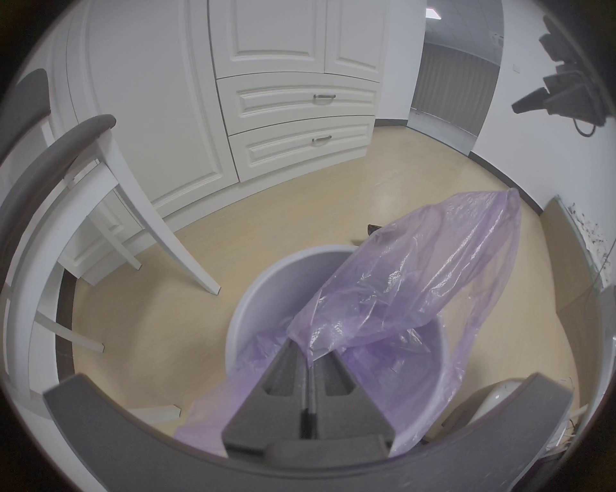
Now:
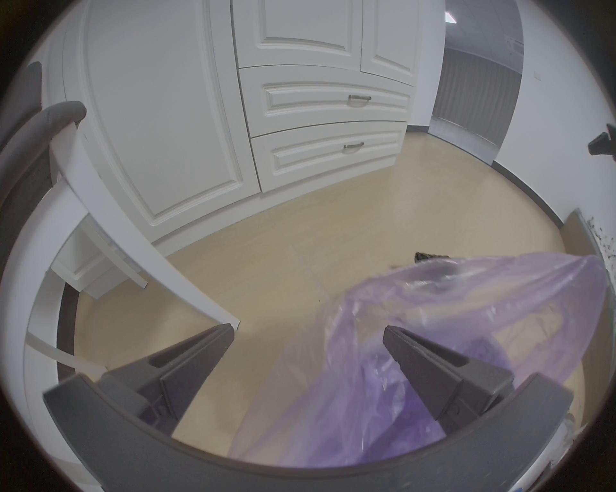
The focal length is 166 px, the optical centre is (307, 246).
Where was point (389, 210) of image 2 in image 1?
[354, 194]
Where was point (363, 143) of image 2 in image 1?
[331, 136]
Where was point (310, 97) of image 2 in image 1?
[278, 99]
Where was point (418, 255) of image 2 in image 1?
[370, 226]
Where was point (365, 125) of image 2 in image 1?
[332, 120]
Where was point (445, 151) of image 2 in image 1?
[421, 143]
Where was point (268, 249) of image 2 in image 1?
[245, 229]
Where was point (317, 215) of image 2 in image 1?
[289, 201]
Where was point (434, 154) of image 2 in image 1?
[408, 145]
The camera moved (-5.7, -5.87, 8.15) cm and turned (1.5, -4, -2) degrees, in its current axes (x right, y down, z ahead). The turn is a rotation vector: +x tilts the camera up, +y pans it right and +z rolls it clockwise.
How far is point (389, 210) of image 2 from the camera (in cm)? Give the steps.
Match in image 1: (354, 194)
Lens distortion: too large to triangulate
Depth by eye: about 58.5 cm
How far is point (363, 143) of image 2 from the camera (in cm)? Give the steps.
Match in image 1: (331, 136)
Lens distortion: too large to triangulate
Depth by eye: about 59.8 cm
